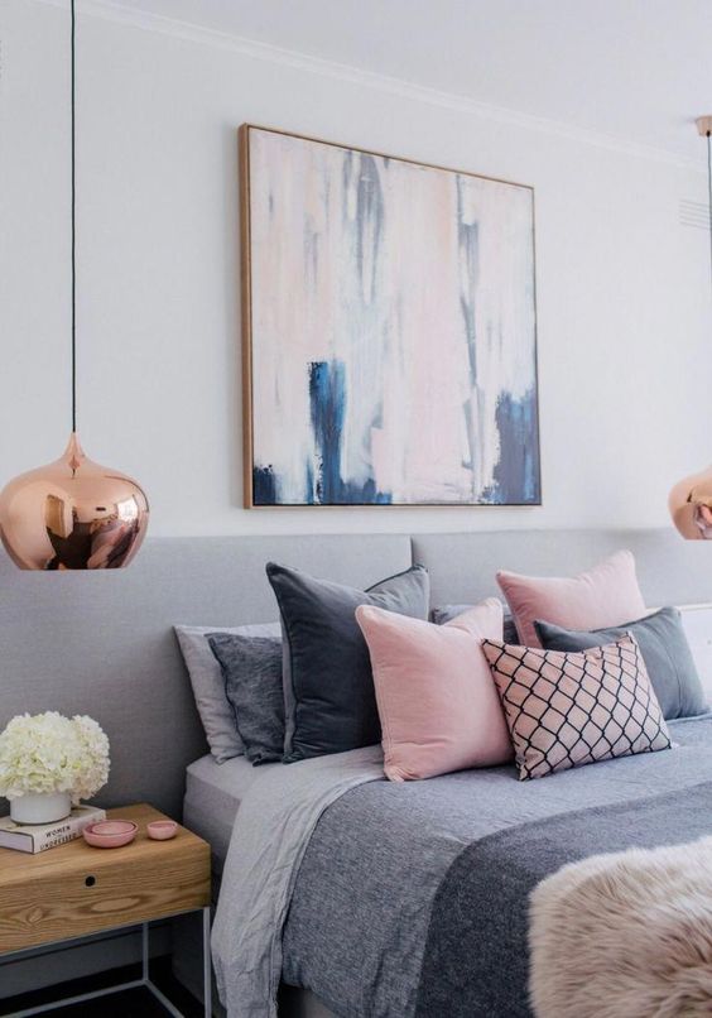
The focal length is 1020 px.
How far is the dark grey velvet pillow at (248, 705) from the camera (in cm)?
255.5
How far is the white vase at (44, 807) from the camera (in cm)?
225.6
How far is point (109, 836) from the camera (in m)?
2.24
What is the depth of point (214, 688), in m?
2.63
